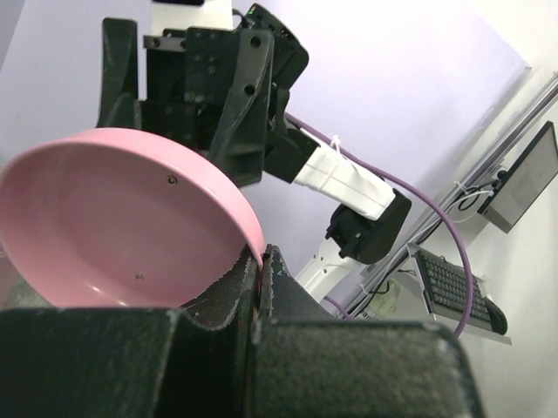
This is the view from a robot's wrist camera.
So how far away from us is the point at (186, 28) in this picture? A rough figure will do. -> 24 cm from the camera.
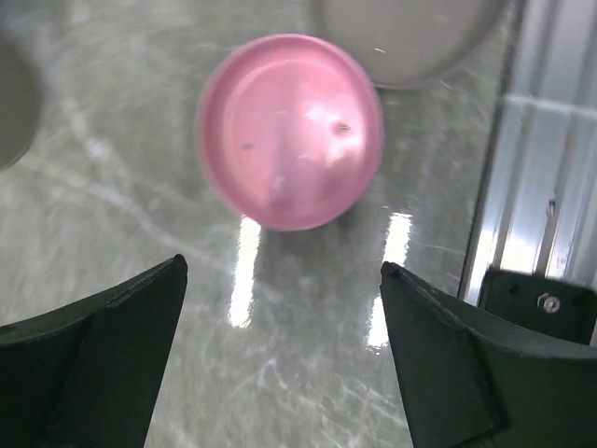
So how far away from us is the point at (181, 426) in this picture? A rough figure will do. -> 27 cm from the camera.
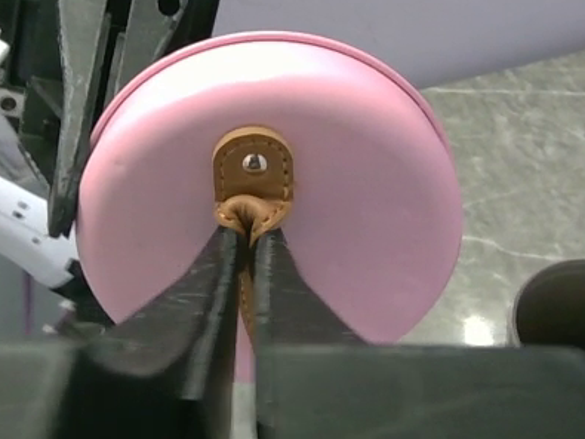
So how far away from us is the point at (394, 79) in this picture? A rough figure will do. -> 15 cm from the camera.
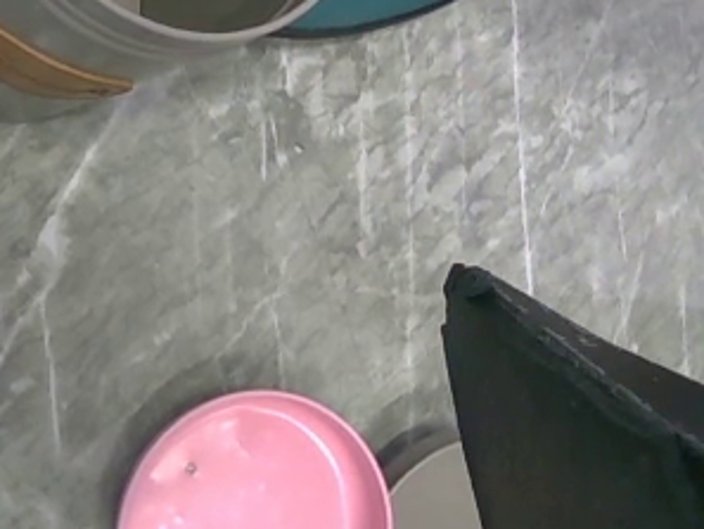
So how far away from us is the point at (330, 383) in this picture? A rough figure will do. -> 43 cm from the camera.
